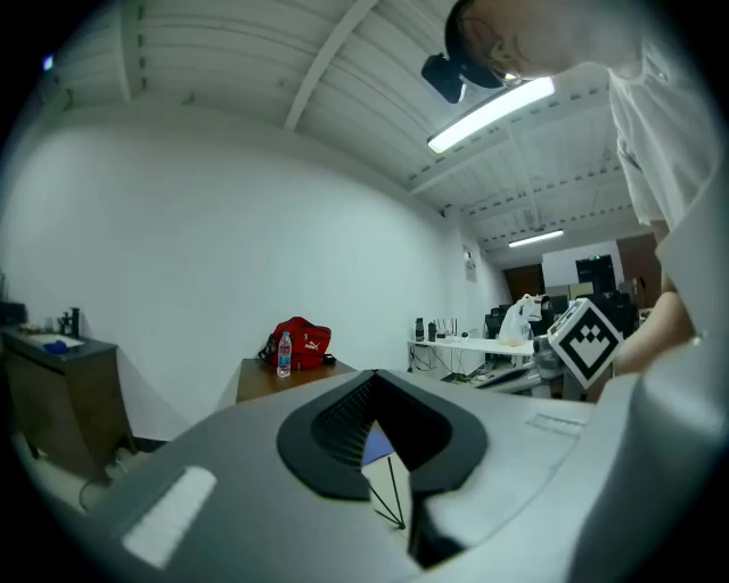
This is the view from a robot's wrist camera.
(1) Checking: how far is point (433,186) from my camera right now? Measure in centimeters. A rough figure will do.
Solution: around 218 cm
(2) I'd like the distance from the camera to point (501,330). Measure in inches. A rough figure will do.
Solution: around 50 in
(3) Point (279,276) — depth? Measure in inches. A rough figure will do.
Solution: around 43 in
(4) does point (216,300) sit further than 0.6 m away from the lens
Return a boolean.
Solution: true
